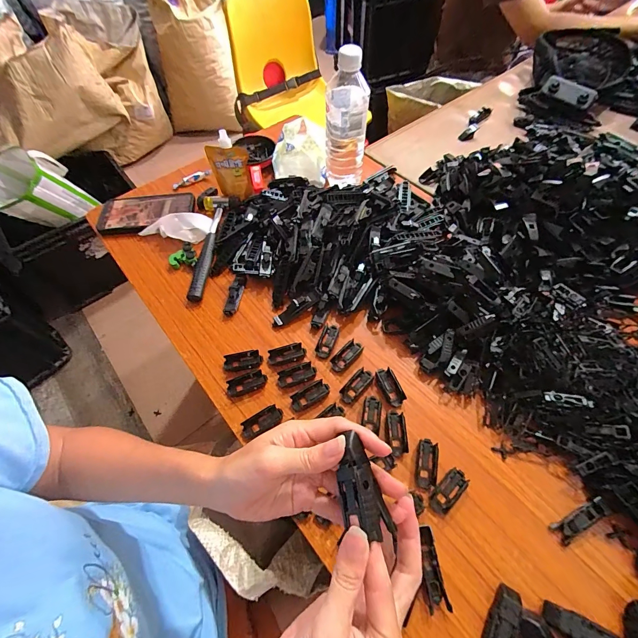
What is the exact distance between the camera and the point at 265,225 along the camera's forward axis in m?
0.551

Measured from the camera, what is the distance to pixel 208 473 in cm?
25.1

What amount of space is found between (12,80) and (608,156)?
64.20 inches

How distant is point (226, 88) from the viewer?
1.842m

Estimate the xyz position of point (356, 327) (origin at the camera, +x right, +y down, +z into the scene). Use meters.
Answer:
(0.053, 0.012, 0.478)

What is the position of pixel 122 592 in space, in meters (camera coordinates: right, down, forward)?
(-0.167, 0.232, 0.289)

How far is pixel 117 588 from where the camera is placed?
28.7 centimetres

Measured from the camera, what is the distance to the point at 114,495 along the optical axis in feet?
1.002

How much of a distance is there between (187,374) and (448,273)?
3.219 feet

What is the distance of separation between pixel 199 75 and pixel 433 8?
1.158 metres

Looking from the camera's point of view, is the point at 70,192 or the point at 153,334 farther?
the point at 153,334

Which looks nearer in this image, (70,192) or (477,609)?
(477,609)

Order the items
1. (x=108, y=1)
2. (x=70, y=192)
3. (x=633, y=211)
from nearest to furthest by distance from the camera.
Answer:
(x=633, y=211), (x=70, y=192), (x=108, y=1)

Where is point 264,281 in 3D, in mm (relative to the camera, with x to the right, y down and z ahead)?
(-85, -58, 526)

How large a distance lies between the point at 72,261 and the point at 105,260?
0.134 metres

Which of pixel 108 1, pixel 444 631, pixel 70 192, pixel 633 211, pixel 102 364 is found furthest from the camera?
pixel 108 1

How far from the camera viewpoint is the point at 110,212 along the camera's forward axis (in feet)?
2.001

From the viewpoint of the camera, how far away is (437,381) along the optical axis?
0.429m

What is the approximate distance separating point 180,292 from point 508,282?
465 millimetres

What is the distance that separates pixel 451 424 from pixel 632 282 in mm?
337

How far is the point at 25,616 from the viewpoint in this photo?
0.211 metres

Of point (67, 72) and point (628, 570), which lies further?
point (67, 72)

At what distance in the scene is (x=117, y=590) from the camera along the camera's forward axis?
28.5 cm
